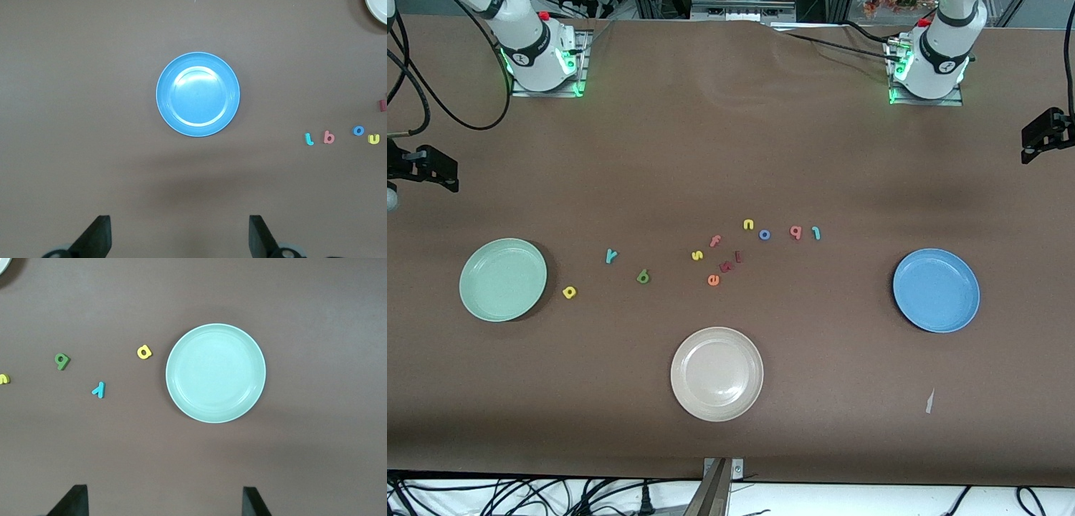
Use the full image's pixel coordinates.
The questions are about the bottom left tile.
Q1. How far is the green plate @ (215, 373) displaced vertically from the end effector's aim, in the end effector frame? Give it in centimetres. Reply in plain English.
A1. In the end effector's frame, the green plate @ (215, 373)'s up/down displacement from the approach line is 6.3 centimetres up.

Q2. How far does the hand need to go straight ahead to be even with the green plate @ (215, 373)? Give it in centimetres. Reply in plain English.
A2. For the fingertips to be even with the green plate @ (215, 373), the arm must advance 38.6 centimetres.

Q3. To grab the green plate @ (215, 373), do I steer left or right? Reply in plain English.
A3. Relative to the gripper, the green plate @ (215, 373) is on the right.

